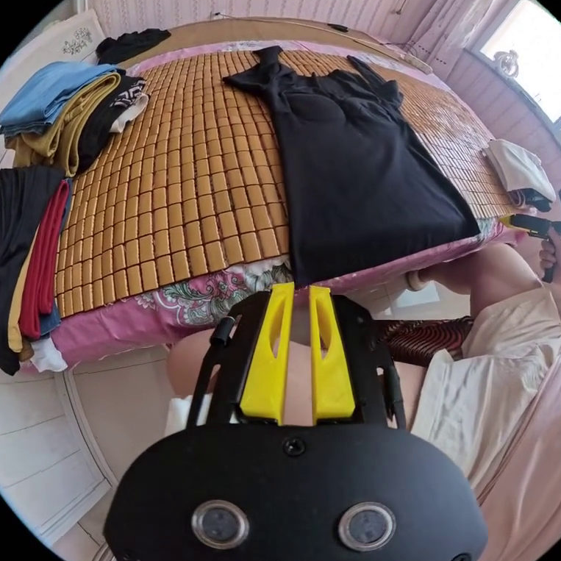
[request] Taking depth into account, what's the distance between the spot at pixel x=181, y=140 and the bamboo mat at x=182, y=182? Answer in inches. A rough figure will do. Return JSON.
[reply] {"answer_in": 5}
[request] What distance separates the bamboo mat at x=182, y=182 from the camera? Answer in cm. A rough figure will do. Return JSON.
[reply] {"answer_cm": 33}
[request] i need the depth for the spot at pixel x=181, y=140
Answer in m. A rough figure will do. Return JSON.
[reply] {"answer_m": 0.35}
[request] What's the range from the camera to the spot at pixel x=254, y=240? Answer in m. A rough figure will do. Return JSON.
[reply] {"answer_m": 0.31}
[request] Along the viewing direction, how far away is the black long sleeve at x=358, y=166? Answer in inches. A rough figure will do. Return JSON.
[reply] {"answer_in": 14}
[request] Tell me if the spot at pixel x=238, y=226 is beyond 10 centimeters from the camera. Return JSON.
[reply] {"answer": true}
